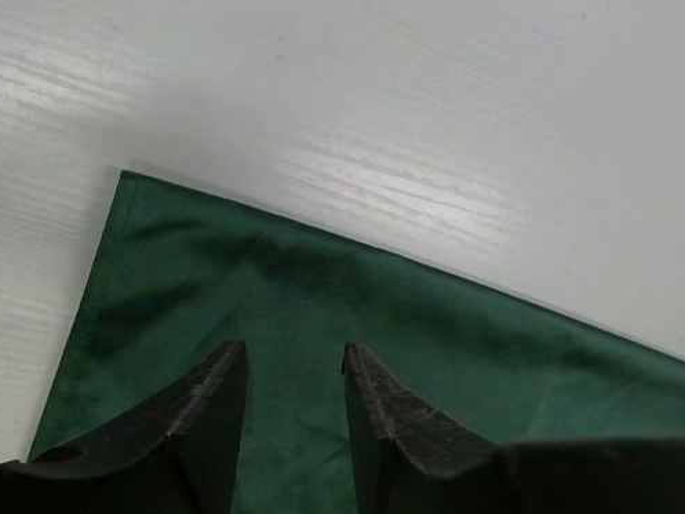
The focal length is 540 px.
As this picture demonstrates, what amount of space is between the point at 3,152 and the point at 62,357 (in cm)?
8.2

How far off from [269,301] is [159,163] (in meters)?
0.073

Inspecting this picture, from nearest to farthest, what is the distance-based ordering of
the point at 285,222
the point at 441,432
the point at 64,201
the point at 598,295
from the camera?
the point at 441,432 → the point at 64,201 → the point at 285,222 → the point at 598,295

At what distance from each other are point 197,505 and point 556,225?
23.8 cm

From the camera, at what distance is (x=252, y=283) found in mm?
231

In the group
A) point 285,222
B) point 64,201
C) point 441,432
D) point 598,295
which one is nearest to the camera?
point 441,432

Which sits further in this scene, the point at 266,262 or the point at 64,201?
the point at 266,262

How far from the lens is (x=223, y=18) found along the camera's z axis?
0.207 metres

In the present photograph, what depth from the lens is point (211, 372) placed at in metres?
0.114

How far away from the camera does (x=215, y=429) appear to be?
0.104 m

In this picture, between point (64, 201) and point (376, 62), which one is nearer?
point (64, 201)

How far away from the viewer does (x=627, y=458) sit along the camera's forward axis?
1.32 inches

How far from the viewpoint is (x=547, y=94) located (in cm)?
26.0

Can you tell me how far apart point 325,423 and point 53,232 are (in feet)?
0.483

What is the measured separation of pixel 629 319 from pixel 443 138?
15.9cm

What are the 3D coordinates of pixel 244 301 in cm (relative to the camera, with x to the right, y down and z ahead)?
(-4.3, 1.9, 23.1)

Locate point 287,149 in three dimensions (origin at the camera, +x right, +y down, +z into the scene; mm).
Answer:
(-23, -44, 225)

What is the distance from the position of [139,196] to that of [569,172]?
0.203m

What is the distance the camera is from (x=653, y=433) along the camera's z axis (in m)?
0.336

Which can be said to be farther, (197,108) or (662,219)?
(662,219)

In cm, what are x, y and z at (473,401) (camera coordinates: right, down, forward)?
(6.9, 7.6, 28.3)

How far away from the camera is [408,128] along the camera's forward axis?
24.1cm

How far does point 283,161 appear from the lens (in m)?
0.225
